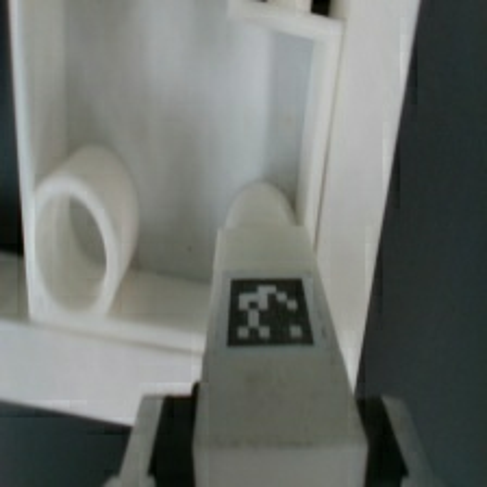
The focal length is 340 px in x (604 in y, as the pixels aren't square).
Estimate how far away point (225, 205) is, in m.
0.148
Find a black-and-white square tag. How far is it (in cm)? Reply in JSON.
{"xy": [261, 311], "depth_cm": 8.1}
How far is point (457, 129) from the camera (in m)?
0.141
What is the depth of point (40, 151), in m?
0.124
